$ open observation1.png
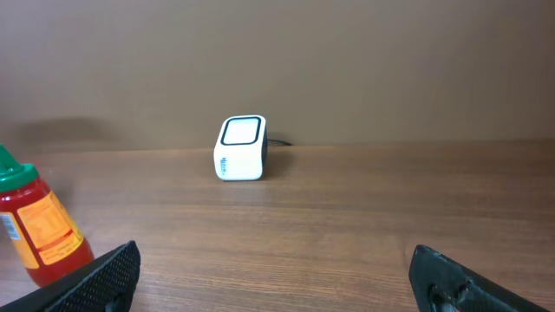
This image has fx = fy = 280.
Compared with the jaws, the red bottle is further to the left in the image.
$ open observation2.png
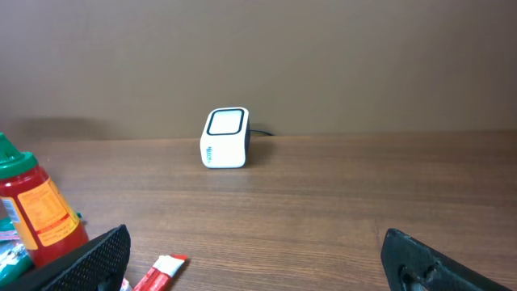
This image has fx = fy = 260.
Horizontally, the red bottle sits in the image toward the left.
